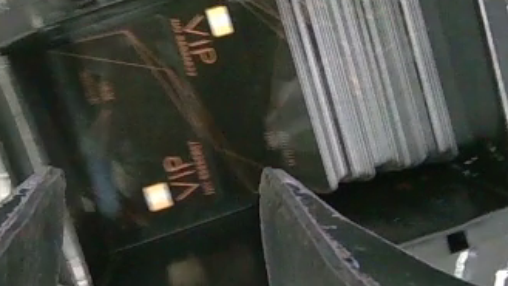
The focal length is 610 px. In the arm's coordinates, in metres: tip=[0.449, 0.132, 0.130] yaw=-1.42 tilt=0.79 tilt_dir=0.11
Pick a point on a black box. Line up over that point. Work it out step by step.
Black box: pixel (173, 279)
Going straight down, the gripper lands at: (157, 129)
Error right in the picture: about 0.005 m
Error up in the picture: about -0.051 m
Picture right, in the arm's axes = (cos(yaw), sin(yaw)) = (cos(-1.42), sin(-1.42)) = (0.150, -0.989)
Picture up, in the arm's axes = (-sin(yaw), cos(yaw)) = (0.989, 0.150)
Move = error right * picture right + error up * picture up = 0.005 * (0.150, -0.989) + (-0.051) * (0.989, 0.150) = (-0.050, -0.013) m
New position = tip + move = (0.449, 0.132) + (-0.050, -0.013) = (0.399, 0.119) m
Distance to move = sqrt((-0.050)^2 + (-0.013)^2) = 0.052 m
Lined up already (within 0.02 m)? 0.052 >= 0.02, so no
